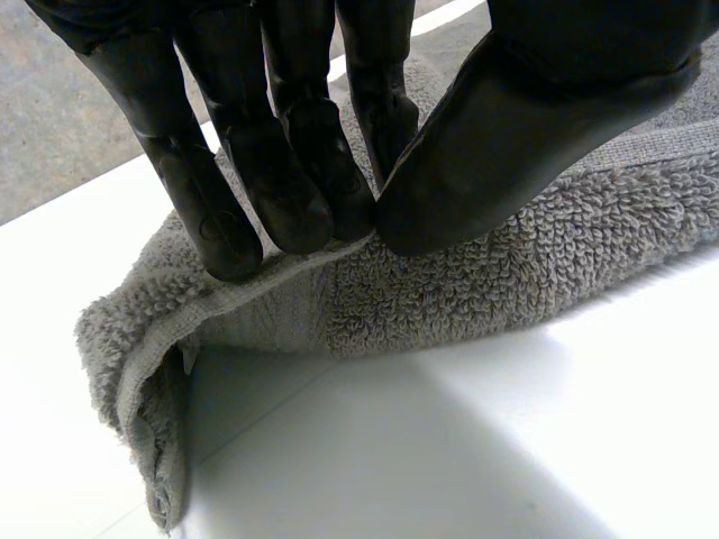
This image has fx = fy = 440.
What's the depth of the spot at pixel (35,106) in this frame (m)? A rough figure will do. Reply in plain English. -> 0.49 meters, roughly.
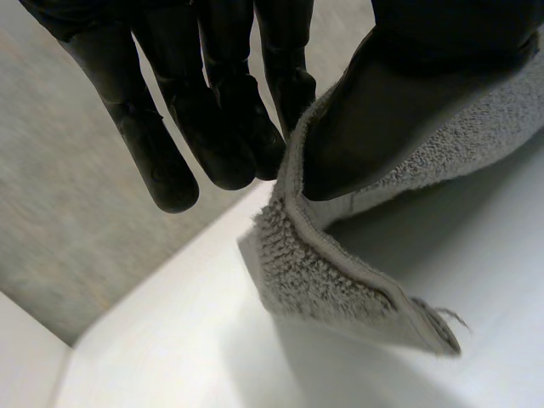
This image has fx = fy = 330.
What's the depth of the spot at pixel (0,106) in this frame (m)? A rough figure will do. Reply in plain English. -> 0.52 meters, roughly.
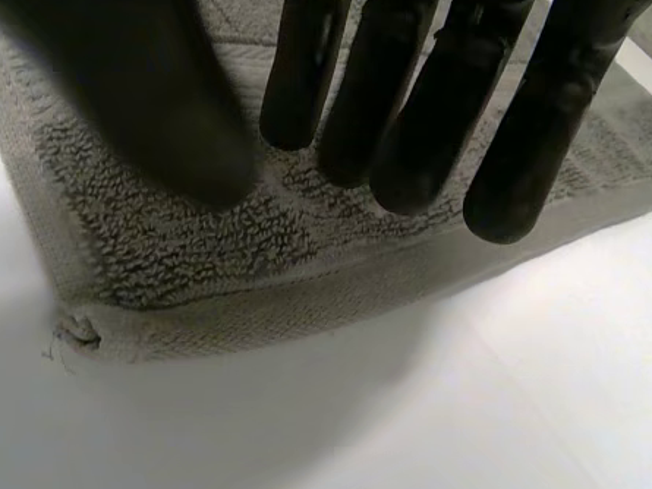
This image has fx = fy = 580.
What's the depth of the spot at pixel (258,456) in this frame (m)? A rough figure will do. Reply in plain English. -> 0.11 meters, roughly.
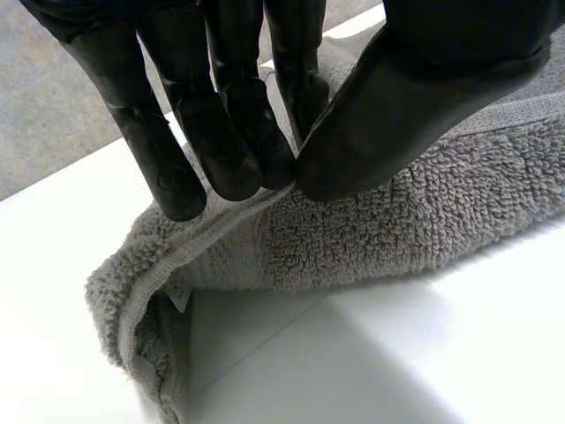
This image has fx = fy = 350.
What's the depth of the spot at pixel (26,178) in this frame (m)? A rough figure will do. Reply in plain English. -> 0.53 meters, roughly.
